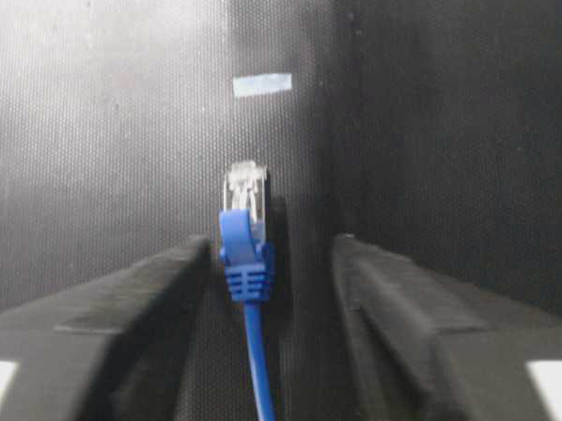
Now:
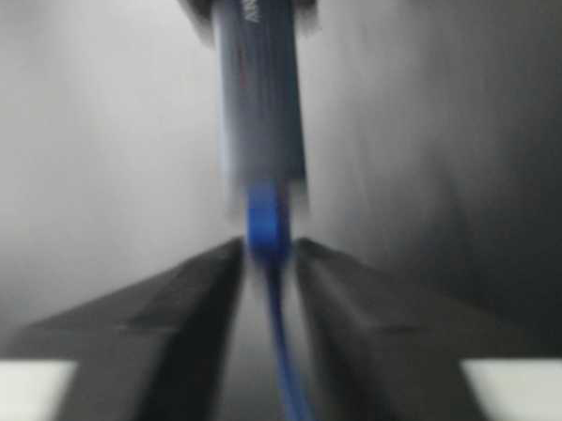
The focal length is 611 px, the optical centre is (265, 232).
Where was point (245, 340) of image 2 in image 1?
[163, 196]
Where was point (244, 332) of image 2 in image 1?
[163, 184]
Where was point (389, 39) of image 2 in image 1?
out of view
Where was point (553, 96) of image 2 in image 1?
out of view
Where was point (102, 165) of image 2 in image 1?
out of view
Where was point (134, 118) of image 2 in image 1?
out of view
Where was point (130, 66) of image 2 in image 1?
out of view
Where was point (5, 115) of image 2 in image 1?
out of view
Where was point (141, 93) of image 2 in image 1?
out of view
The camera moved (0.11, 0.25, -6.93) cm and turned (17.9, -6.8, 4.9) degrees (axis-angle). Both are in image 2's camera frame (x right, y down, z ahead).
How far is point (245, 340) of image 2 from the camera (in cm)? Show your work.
Match in image 1: (163, 196)
Lens distortion: small
Without the rotation = (163, 196) rotated by (-17.9, 6.8, -4.9) degrees = (240, 396)
Parallax in y = 396 - 340 = 56 px
Pixels from centre = 396 - 232 = 164 px
Depth = (focal length * move down - pixels from centre * move ahead) / parallax = (611 * 0.25 - 164 * (-6.93)) / 56 = (152.75 - (-1136.52)) / 56 = 1289.27 / 56 = 23.0 cm
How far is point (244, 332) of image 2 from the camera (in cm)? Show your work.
Match in image 1: (163, 184)
Lens distortion: small
Without the rotation = (163, 184) rotated by (-17.9, 6.8, -4.9) degrees = (240, 383)
Parallax in y = 383 - 332 = 51 px
Pixels from centre = 383 - 232 = 151 px
Depth = (focal length * move down - pixels from centre * move ahead) / parallax = (611 * 0.25 - 151 * (-6.93)) / 51 = (152.75 - (-1046.43)) / 51 = 1199.18 / 51 = 23.5 cm
